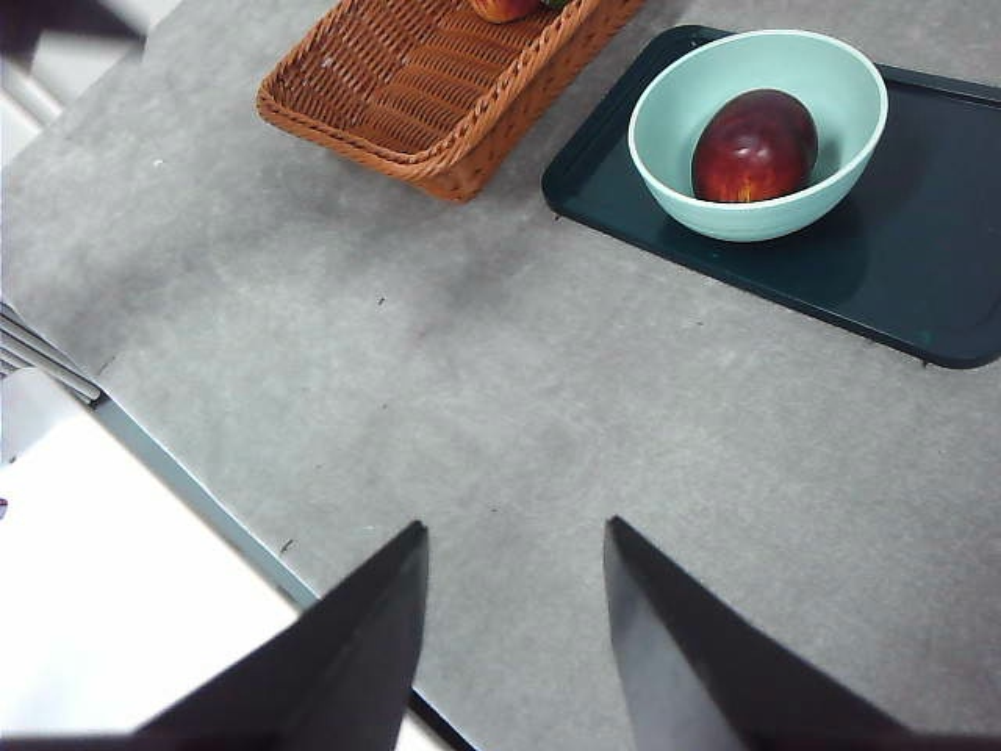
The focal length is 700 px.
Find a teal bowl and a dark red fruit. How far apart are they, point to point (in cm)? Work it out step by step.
Teal bowl: pixel (810, 66), depth ≈ 36.9 cm
Dark red fruit: pixel (756, 152), depth ≈ 34.0 cm
Offset in the image plane ≈ 6.6 cm
Depth offset = 36.9 - 34.0 = 2.9 cm
Distance = √(offset in the image plane² + depth offset²) = √(6.6² + 2.9²) = 7.2 cm
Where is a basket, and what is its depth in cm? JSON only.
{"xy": [418, 89], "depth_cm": 52.5}
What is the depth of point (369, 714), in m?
0.089
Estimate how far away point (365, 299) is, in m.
0.451
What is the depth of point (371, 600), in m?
0.092
